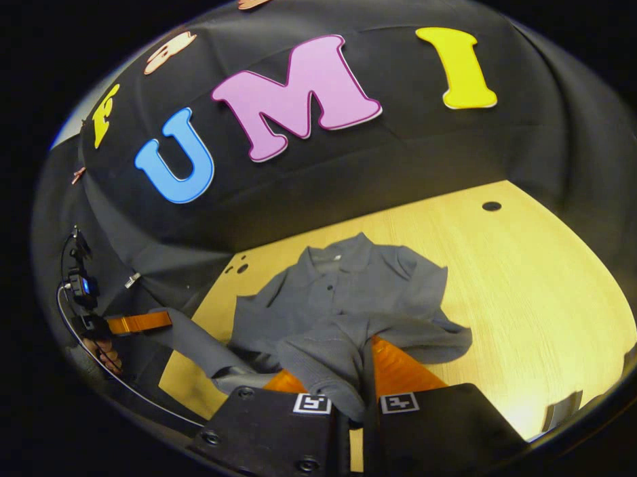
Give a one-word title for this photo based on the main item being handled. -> Shirt
dist the cloth at (334, 353) to the shirt at (393, 297)? Measure in mm. -> Roughly 276 millimetres.
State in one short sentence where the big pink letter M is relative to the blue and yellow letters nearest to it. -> The pink M is between the blue U and the yellow I.
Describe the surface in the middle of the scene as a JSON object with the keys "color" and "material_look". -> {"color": "light tan", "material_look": "wood grain"}
Range to the shirt at (393, 297)? Measure in mm. -> It's 357 millimetres away.
which is deeper the point at (471, 322) or the cloth at (334, 353) -> The point at (471, 322) is deeper.
